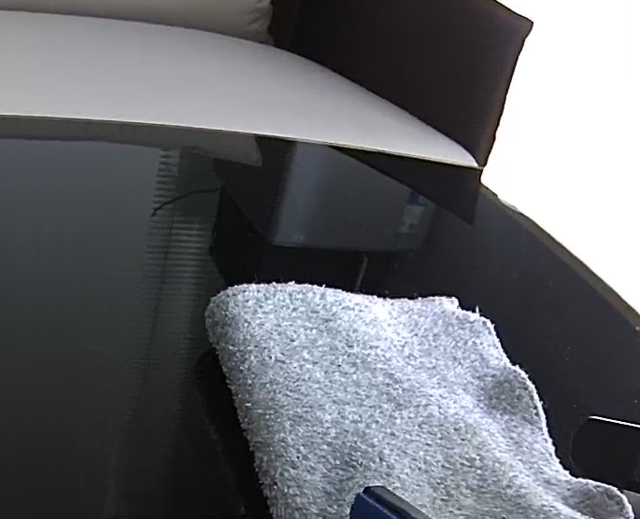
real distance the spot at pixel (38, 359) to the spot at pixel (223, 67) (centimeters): 72.8
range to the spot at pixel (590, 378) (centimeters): 36.4
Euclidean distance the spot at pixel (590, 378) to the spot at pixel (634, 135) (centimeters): 109.6
